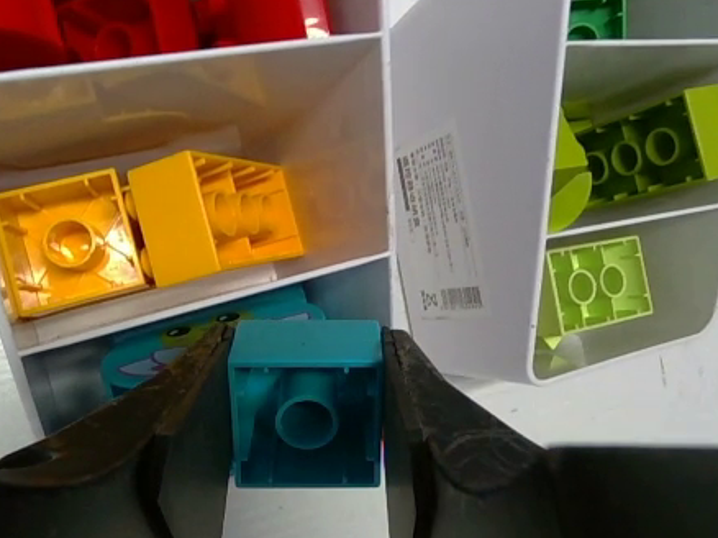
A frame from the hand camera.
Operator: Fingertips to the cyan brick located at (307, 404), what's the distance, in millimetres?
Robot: 17
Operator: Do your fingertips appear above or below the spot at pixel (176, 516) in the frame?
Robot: above
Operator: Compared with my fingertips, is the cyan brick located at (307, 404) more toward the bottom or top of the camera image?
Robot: bottom
